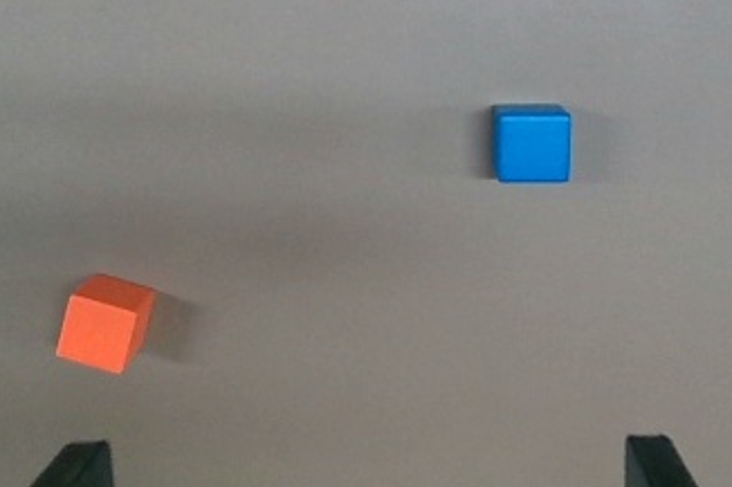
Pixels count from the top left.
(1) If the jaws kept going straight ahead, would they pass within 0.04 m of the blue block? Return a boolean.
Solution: false
